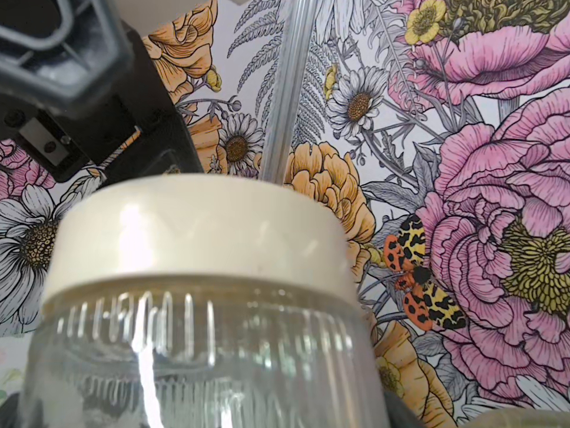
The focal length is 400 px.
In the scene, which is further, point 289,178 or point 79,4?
point 289,178

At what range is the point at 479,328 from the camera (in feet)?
1.919

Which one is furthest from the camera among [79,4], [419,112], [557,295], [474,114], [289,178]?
[289,178]

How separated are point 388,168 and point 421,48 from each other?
0.168 metres

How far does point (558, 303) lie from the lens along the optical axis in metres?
0.518

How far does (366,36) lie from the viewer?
0.673m

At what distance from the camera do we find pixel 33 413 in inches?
2.79

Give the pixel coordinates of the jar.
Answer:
(199, 366)

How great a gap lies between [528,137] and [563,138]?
0.103 ft

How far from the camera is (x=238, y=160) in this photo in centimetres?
79.5

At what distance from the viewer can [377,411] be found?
8.8 centimetres

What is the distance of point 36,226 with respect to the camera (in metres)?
0.591

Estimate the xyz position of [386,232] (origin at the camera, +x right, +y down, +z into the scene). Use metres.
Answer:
(0.150, 0.025, 0.671)

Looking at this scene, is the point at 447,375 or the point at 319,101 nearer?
the point at 447,375

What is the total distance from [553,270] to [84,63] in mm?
559

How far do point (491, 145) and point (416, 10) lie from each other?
212mm

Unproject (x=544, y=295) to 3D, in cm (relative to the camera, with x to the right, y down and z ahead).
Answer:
(28.4, 8.3, 52.6)

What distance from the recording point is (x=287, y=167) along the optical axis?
832 mm
